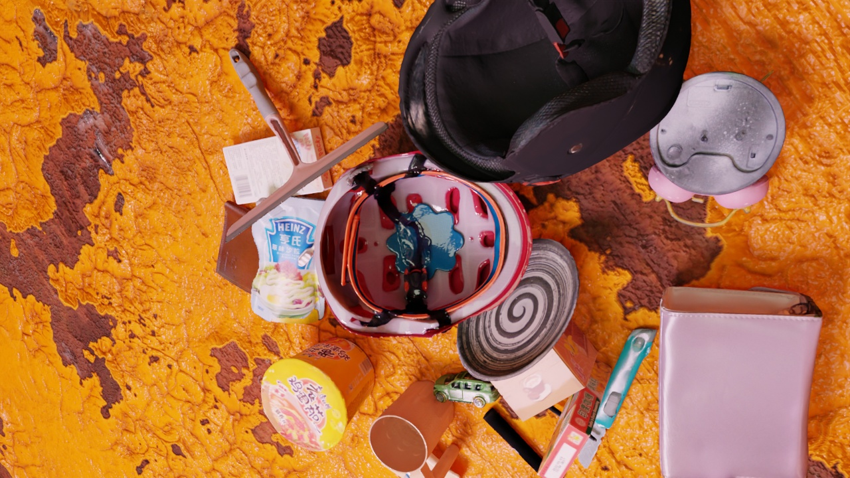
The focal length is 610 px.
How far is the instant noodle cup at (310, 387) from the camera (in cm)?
86.6
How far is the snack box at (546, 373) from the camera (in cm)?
72.4
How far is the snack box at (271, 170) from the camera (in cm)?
84.8
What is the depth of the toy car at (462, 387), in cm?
80.8
